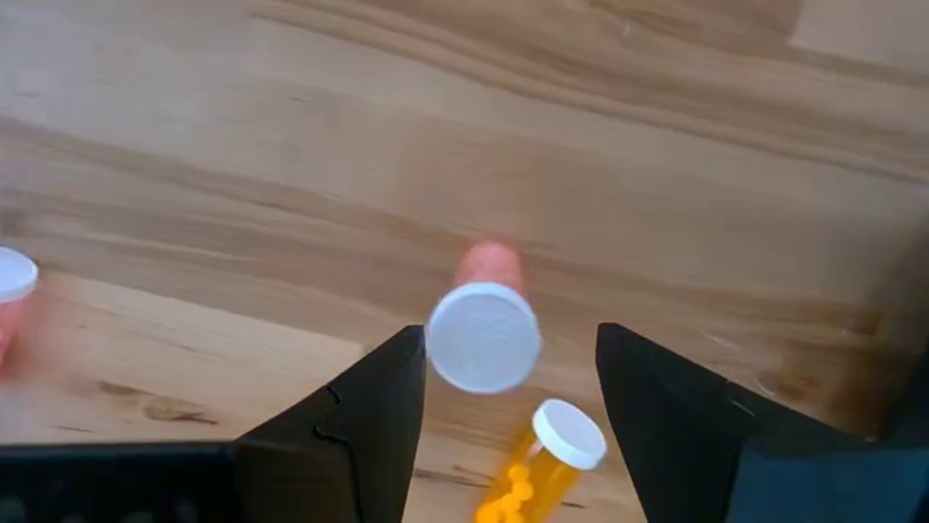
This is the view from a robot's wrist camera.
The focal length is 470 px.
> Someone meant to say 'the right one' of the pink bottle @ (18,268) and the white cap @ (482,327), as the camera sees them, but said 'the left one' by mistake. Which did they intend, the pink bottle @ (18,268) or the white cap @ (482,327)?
the white cap
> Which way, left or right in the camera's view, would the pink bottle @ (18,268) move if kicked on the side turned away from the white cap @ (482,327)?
right
